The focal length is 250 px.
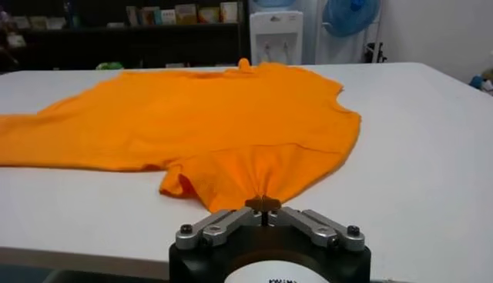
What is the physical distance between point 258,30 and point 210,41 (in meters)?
0.55

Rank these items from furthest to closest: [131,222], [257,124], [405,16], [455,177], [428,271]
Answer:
[405,16], [257,124], [455,177], [131,222], [428,271]

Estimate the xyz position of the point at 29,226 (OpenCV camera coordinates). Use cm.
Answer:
(-19.5, 7.5, 22.3)

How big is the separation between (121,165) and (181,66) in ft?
5.68

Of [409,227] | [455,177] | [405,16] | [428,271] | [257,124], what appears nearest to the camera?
[428,271]

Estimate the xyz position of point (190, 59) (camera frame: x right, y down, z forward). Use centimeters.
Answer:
(-45.0, -63.6, 192.9)

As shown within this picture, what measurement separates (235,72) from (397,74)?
36.1cm

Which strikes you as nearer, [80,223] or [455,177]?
[80,223]

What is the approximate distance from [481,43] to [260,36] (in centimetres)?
150.1

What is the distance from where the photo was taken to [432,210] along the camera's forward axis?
0.693 feet

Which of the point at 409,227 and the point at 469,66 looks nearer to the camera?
the point at 409,227

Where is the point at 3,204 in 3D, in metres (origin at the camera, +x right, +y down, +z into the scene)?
(-0.246, 0.062, 0.251)

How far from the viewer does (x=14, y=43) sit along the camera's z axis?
1.59m

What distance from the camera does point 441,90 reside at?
45.2 cm

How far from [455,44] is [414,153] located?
1.98 metres

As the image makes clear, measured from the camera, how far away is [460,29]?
1.65 metres

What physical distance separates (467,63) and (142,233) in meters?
2.31

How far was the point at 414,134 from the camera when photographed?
12.76 inches

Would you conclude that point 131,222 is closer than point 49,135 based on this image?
Yes

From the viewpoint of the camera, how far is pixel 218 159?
0.884 feet

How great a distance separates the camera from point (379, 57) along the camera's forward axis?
1.67 metres

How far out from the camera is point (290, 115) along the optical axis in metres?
0.38

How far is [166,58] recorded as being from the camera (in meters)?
1.95
